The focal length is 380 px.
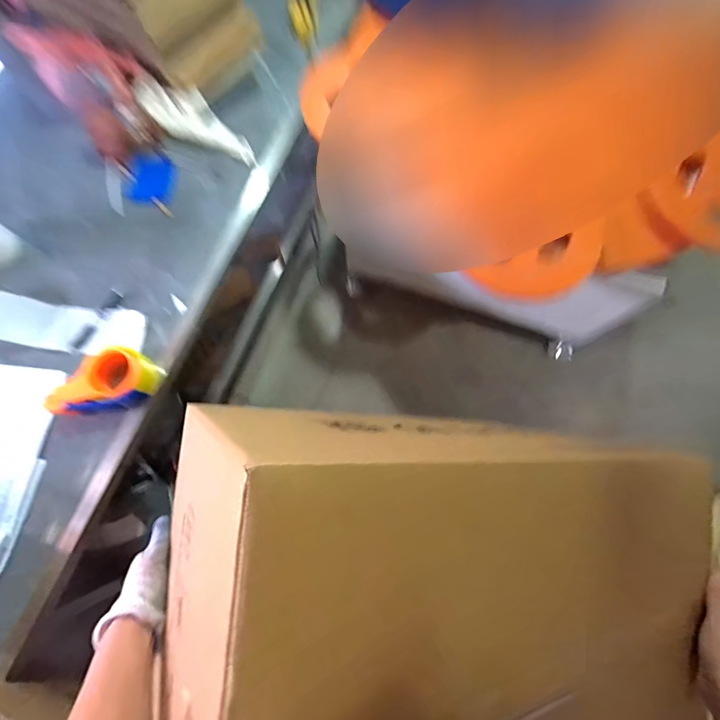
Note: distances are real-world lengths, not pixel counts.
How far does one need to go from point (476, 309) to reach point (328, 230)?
1.718 feet

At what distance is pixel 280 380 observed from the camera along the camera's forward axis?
108.9cm

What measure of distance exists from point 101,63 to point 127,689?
1.026 metres

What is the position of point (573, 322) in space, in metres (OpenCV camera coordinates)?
(0.685, -0.120, 1.230)

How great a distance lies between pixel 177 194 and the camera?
2.617ft

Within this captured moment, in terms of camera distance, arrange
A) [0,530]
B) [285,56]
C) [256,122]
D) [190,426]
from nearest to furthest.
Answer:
1. [190,426]
2. [0,530]
3. [256,122]
4. [285,56]

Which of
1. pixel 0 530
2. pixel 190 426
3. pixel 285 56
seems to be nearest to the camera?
pixel 190 426

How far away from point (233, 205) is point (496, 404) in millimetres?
882

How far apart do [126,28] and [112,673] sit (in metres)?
1.030

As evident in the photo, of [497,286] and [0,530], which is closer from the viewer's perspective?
[0,530]

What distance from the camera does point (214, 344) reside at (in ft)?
3.601

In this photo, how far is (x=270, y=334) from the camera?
1244 millimetres

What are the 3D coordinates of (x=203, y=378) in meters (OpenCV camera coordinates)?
(-0.444, 0.053, 1.088)

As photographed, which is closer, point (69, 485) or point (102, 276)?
point (69, 485)

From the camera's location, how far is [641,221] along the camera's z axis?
0.760 m

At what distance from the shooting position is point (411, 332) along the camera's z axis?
1.248 metres

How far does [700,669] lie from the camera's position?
16.63 inches

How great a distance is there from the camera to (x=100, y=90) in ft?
2.542

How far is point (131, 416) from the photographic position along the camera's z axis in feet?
2.256

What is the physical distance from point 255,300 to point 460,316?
610 millimetres

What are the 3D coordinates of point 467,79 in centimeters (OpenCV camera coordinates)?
(25.5, -66.7, 91.5)

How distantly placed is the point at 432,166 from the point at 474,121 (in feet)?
0.468

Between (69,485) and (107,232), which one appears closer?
(69,485)
